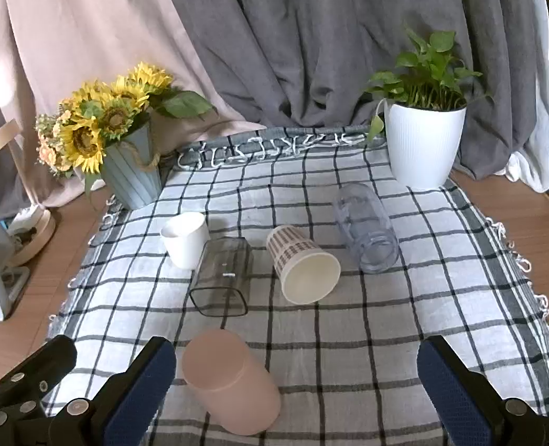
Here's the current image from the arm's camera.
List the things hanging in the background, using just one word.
Curtains

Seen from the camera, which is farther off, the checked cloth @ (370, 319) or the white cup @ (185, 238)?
the white cup

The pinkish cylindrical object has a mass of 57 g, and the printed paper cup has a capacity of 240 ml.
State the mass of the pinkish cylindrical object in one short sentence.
The pinkish cylindrical object has a mass of 57 g.

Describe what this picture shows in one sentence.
Several cups and a pinkish cylindrical object lie on a black-and-white checked cloth, with sunflowers in a blue-grey vase, a green plant in a white pot and curtains behind them, and dark gripper fingers in the foreground.

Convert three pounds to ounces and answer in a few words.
48 ounces

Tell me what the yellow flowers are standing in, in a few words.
In a blue-grey vase

